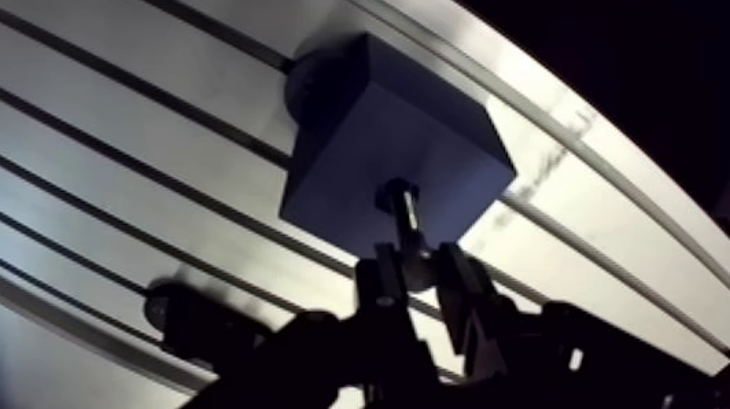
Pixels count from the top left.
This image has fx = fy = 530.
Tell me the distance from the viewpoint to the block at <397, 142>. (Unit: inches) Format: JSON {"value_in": 8.1}
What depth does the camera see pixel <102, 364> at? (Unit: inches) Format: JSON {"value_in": 15.2}
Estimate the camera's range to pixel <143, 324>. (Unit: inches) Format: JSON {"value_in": 14.6}
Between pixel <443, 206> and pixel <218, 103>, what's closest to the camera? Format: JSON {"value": "pixel <443, 206>"}
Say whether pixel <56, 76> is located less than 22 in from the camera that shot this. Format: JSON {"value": true}
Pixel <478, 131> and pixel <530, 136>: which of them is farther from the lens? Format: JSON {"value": "pixel <530, 136>"}
